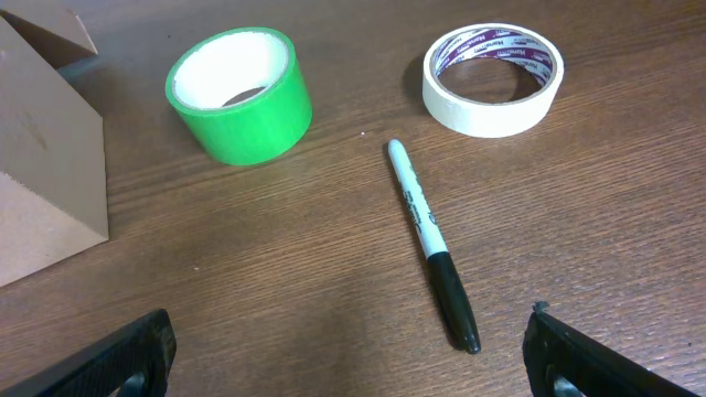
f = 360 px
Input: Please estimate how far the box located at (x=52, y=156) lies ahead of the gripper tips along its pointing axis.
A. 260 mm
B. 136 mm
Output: B
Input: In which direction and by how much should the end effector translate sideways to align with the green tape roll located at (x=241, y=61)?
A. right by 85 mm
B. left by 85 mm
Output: B
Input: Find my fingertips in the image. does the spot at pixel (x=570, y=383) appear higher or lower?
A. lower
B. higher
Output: A
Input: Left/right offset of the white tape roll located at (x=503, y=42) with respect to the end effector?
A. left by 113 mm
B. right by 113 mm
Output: B
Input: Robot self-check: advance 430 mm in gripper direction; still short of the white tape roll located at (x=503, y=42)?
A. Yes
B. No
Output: B
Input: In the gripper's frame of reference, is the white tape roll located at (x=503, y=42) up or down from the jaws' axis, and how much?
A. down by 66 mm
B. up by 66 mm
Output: B
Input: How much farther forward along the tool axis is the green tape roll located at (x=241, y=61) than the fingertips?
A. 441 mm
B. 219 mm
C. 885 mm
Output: B
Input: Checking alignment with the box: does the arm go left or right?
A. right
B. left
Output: B
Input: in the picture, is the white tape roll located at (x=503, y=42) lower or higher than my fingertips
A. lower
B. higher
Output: B
